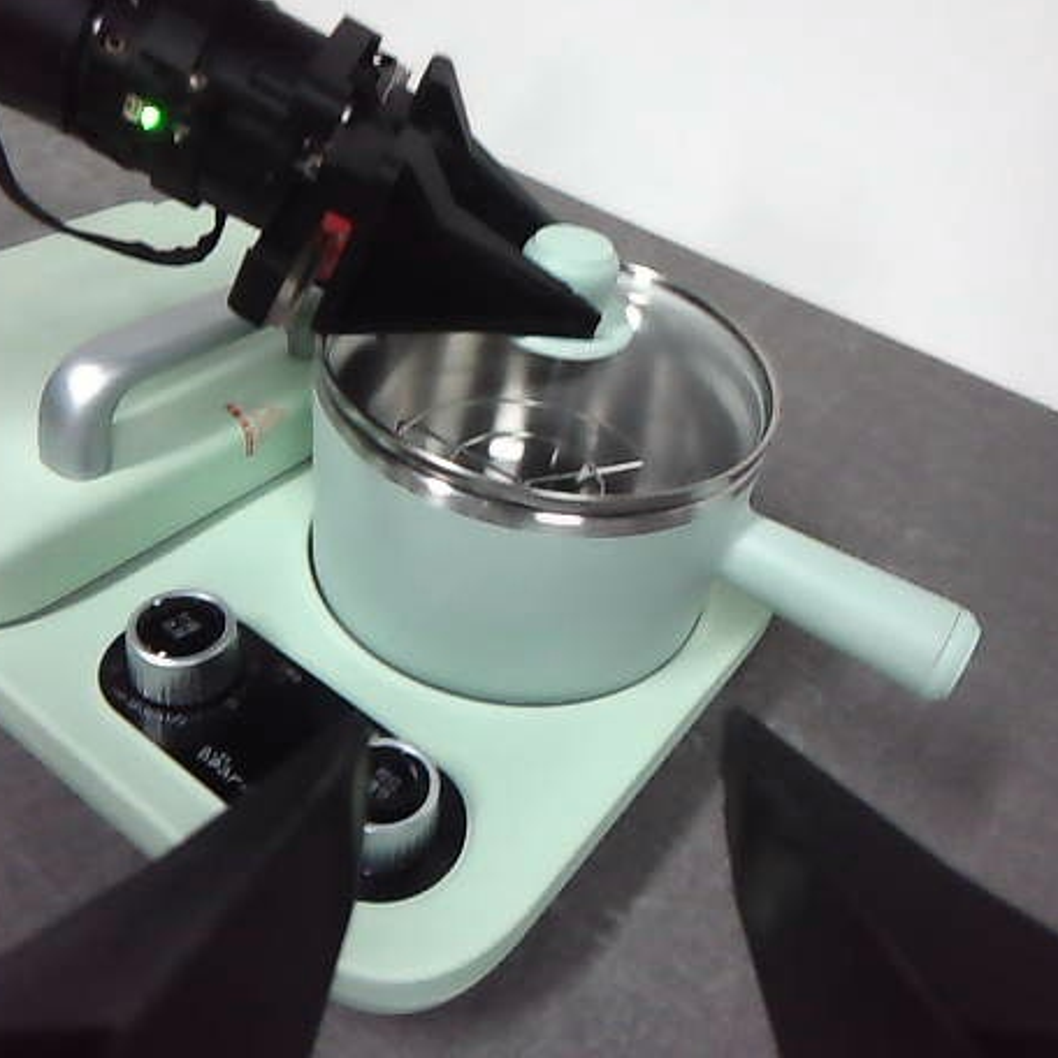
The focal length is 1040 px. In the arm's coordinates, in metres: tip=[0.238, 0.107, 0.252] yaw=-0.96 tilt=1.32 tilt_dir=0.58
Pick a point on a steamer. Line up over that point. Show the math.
Steamer: at (504, 574)
Spot straight below the gripper: below the image
Error right in the image ≈ 0.002 m
Error up in the image ≈ 0.161 m
Image right, in the arm's axes = (cos(yaw), sin(yaw)) = (cos(-0.96), sin(-0.96)) = (0.574, -0.819)
Image up, in the arm's axes = (-sin(yaw), cos(yaw)) = (0.819, 0.574)
Move = error right × image right + error up × image up = 0.002 × (0.574, -0.819) + 0.161 × (0.819, 0.574) = (0.133, 0.091) m
Target = tip + move = (0.238, 0.107) + (0.133, 0.091) = (0.371, 0.198) m
Distance to move = √(0.133² + 0.091²) = 0.161 m
Lined up before the move (within 0.02 m)? 0.161 ≥ 0.02, so no
